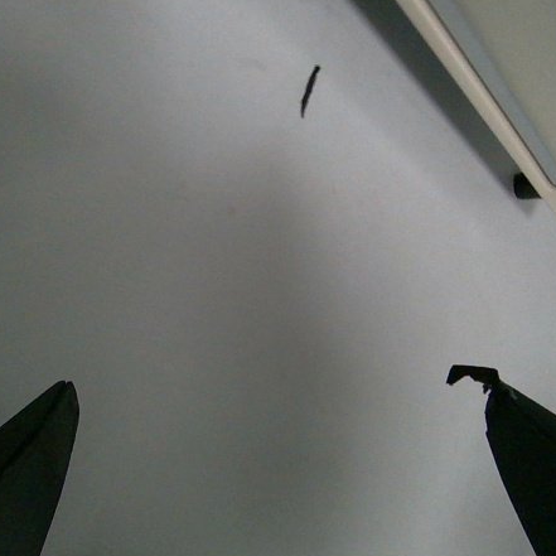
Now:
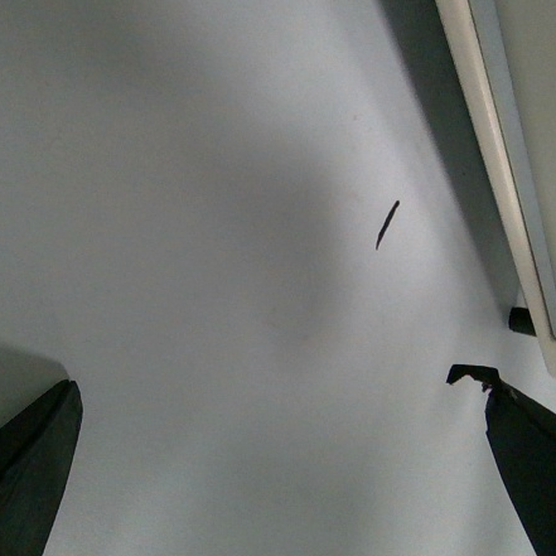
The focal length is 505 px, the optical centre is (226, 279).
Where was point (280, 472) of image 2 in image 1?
[239, 352]
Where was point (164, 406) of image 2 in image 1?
[68, 284]
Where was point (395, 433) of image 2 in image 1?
[387, 312]
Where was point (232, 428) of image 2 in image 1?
[161, 306]
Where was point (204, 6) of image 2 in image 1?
out of view
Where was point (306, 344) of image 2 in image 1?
[236, 220]
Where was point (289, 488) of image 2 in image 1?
[256, 369]
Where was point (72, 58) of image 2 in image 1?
out of view
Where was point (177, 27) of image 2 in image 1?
out of view
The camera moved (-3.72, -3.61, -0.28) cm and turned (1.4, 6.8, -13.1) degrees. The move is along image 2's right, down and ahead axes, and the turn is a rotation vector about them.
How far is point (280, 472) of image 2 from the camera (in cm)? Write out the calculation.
In image 1: (239, 352)
Lens distortion: small
Without the rotation = (239, 352) rotated by (-1.4, -6.8, 13.1) degrees = (161, 359)
Shift in x = 161 - 280 = -119 px
Pixels from centre = 161 - 226 = -65 px
Depth = (focal length * move right - pixels from centre * move ahead) / shift = (505 * (-3.72) - (-65) * (-0.28)) / (-119) = (-1878.6 - 18.2) / (-119) = -1896.8 / (-119) = 15.9 cm
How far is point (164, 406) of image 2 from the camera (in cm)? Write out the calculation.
In image 1: (68, 284)
Lens distortion: small
Without the rotation = (68, 284) rotated by (-1.4, -6.8, 13.1) degrees = (2, 252)
Shift in x = 2 - 164 = -162 px
Pixels from centre = 2 - 226 = -224 px
Depth = (focal length * move right - pixels from centre * move ahead) / shift = (505 * (-3.72) - (-224) * (-0.28)) / (-162) = (-1878.6 - 62.72) / (-162) = -1941.32 / (-162) = 12.0 cm
